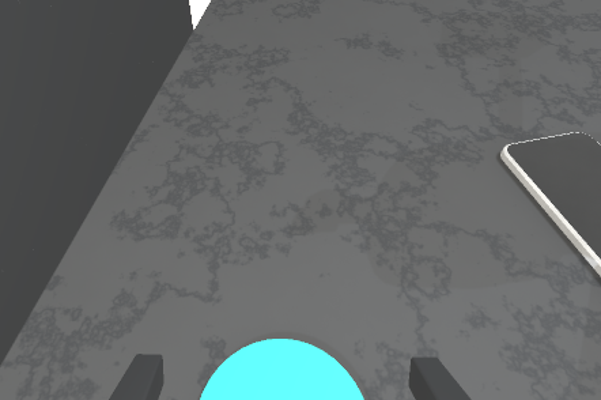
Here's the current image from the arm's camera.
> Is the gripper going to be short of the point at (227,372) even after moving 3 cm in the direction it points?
Yes
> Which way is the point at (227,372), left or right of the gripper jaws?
Left
